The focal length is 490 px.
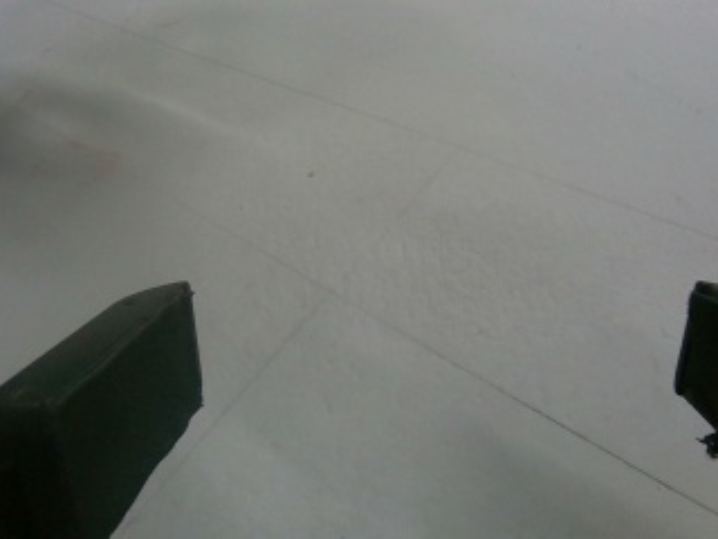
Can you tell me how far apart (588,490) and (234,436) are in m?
0.110

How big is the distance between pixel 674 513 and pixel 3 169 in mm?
334

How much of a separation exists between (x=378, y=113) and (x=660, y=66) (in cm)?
14.5

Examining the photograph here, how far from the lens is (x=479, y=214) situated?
0.199m

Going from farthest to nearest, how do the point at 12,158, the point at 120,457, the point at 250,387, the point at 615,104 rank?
the point at 12,158 → the point at 615,104 → the point at 250,387 → the point at 120,457

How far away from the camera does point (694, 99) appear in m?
0.216

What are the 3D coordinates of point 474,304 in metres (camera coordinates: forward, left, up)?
(0.175, -0.042, -0.013)

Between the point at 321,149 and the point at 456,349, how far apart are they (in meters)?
0.125

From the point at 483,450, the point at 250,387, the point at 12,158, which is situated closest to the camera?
the point at 483,450

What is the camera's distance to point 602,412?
14.5 cm

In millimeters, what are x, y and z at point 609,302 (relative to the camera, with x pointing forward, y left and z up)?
(166, -88, -11)

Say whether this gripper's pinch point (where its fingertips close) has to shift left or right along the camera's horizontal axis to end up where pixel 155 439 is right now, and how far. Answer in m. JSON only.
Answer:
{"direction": "left", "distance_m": 0.048}

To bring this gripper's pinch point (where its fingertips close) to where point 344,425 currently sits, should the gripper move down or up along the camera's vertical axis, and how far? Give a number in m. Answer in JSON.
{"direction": "down", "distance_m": 0.044}

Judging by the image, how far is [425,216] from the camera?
0.204 meters

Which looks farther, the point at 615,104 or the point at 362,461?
the point at 615,104

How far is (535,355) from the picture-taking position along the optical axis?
0.160 meters

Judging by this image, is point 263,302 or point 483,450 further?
point 263,302

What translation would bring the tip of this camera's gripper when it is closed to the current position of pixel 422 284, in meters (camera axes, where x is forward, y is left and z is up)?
(0.073, -0.008, 0.001)

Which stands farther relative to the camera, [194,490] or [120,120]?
[120,120]

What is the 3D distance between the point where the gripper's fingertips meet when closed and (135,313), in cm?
6.1

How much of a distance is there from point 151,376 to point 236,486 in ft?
0.304

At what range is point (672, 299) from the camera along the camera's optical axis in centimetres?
16.2

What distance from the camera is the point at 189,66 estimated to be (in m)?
0.309

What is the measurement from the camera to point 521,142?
8.63 inches

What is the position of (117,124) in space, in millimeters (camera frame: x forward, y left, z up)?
(282, 135, 81)

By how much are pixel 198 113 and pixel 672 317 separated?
0.250 metres

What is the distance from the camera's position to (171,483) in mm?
158
